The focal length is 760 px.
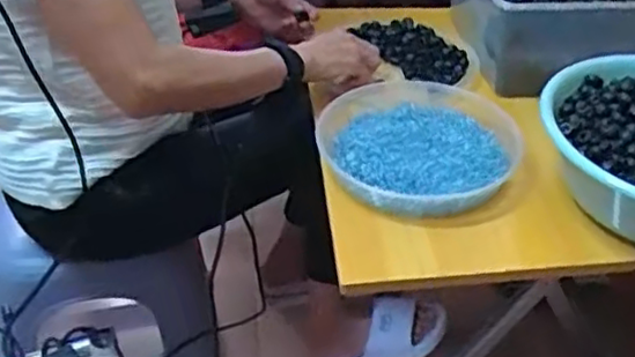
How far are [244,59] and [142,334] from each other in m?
0.590

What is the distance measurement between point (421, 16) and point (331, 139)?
30.6cm

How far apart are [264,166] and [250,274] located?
1.494 ft

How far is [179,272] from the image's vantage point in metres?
0.967

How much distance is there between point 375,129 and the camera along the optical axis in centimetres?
79.8

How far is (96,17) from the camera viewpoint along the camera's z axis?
664 mm

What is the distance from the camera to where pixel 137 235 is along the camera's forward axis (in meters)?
0.900

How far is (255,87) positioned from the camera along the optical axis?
763 millimetres

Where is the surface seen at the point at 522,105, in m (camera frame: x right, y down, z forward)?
(0.248, -0.088, 0.894)

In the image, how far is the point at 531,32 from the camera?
2.780ft

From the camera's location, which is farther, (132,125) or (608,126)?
(132,125)

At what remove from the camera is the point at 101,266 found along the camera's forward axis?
3.040 feet

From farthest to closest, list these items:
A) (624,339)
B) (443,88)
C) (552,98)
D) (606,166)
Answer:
1. (624,339)
2. (443,88)
3. (552,98)
4. (606,166)

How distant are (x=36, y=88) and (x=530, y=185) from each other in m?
0.498

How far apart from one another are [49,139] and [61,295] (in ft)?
0.755

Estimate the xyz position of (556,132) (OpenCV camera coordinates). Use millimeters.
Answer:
(236, -45, 726)

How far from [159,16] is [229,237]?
1.952 feet

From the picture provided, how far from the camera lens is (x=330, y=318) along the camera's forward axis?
43.11 inches

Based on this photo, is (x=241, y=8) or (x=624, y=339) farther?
(x=624, y=339)

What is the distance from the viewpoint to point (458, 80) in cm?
90.3

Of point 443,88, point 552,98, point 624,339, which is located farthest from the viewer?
point 624,339

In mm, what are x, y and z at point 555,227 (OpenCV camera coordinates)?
(242, 50, 751)

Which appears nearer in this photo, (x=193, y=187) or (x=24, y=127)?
(x=24, y=127)
